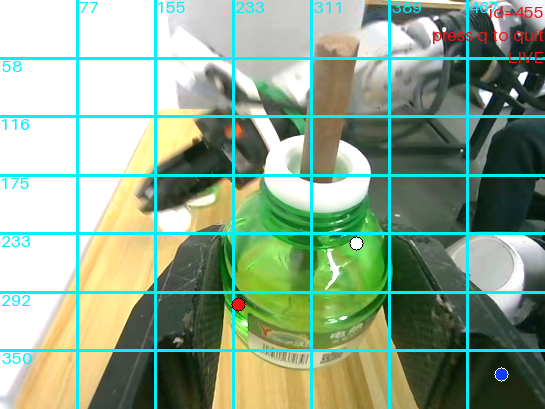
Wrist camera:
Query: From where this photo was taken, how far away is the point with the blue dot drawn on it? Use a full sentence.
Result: Measured from the camera, the point with the blue dot drawn on it is 56 mm away.
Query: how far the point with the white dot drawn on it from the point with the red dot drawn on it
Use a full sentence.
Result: The straight-line distance between the point with the white dot drawn on it and the point with the red dot drawn on it is 31 mm.
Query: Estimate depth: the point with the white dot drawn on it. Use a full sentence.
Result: The depth at the point with the white dot drawn on it is 73 mm.
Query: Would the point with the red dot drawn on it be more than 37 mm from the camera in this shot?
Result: yes
